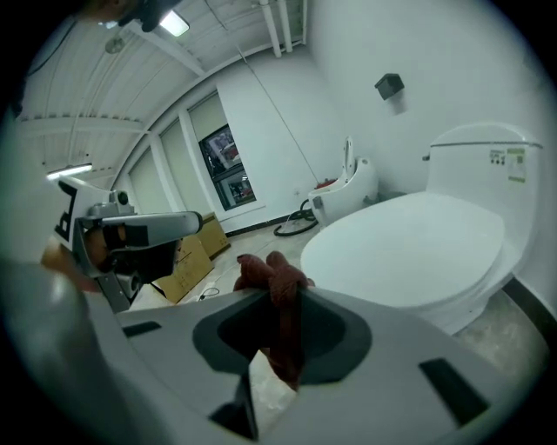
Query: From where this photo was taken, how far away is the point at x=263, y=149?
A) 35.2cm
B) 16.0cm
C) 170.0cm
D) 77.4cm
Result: C
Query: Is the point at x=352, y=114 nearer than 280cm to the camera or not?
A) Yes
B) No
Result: A
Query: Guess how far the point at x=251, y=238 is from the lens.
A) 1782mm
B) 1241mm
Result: A
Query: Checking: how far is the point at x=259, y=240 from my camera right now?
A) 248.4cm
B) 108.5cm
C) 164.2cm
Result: C
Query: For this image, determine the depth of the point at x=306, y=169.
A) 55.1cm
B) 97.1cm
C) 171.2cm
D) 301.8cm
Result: C
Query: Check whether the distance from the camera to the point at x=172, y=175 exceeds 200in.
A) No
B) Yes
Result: A
